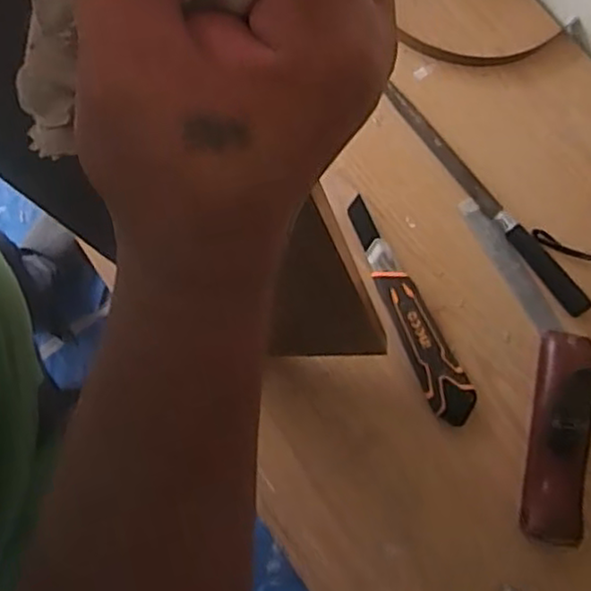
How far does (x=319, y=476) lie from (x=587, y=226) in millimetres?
390

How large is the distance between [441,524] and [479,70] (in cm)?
49.1

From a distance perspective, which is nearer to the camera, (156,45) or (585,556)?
(156,45)

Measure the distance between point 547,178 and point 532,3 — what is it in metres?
0.21

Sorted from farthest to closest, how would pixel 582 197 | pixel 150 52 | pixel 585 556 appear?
1. pixel 582 197
2. pixel 585 556
3. pixel 150 52

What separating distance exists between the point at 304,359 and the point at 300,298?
3.39 inches

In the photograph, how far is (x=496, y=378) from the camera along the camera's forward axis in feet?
2.38

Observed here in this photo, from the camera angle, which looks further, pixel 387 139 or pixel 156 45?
pixel 387 139

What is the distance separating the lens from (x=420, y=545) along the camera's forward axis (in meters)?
0.69

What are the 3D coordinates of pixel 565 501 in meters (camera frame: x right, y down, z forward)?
(0.248, 0.184, 0.692)

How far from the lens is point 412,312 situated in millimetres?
720

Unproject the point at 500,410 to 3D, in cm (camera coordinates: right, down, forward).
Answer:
(19.9, 10.8, 71.6)

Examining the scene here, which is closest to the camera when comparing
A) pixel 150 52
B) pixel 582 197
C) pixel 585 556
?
pixel 150 52

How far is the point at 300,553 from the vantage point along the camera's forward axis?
0.70 m

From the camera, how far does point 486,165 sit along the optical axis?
0.77 m

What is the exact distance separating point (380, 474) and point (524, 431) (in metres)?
0.15

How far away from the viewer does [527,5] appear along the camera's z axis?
2.585 feet

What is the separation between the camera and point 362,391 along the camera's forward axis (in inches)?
28.28

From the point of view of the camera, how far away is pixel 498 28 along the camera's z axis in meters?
0.78

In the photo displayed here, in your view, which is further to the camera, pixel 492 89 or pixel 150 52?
pixel 492 89

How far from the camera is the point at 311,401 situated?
2.362ft

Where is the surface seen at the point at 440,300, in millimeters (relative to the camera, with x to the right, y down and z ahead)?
(152, 2, 750)

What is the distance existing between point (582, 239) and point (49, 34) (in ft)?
2.27
